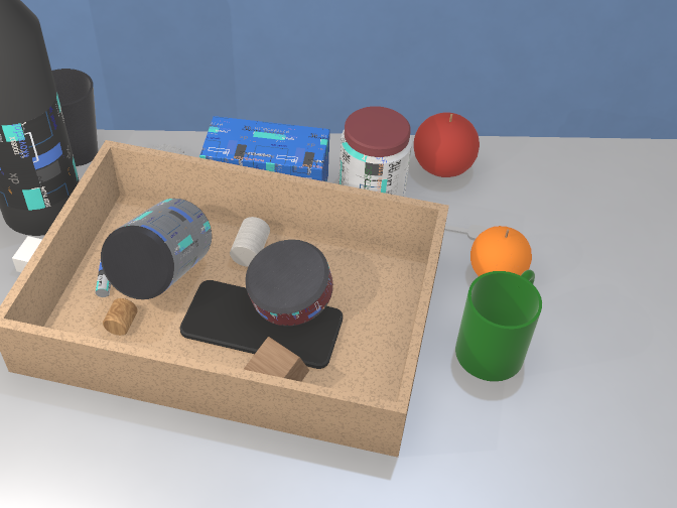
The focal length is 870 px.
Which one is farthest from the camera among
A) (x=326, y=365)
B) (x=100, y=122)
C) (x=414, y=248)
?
(x=100, y=122)

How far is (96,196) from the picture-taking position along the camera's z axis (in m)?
0.937

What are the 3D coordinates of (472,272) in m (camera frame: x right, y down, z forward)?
(0.147, 0.020, 0.948)

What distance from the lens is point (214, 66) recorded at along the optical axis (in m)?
1.432

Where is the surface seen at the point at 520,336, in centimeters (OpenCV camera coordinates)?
(16.9, 7.6, 80.3)

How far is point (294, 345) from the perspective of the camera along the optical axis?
2.824ft

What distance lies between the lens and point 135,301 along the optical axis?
2.952 ft

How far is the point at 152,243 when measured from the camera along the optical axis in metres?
0.814

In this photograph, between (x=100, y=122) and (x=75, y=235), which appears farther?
(x=100, y=122)

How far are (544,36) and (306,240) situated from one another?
2.180 ft

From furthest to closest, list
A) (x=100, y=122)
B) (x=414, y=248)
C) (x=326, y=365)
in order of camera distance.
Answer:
1. (x=100, y=122)
2. (x=414, y=248)
3. (x=326, y=365)

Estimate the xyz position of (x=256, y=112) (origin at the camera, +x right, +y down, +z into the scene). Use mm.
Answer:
(-142, -244, 1506)

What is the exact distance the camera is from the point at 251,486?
771mm

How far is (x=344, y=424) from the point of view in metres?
0.775

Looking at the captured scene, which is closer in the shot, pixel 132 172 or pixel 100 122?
pixel 132 172

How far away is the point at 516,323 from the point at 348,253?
20.1 cm

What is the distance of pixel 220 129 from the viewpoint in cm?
97.7

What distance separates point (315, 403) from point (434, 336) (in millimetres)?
181

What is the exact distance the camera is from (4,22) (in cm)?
78.5

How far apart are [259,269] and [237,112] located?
2.266 feet

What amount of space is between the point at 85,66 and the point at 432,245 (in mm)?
808

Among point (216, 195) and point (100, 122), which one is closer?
point (216, 195)

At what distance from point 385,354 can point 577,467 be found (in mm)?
211
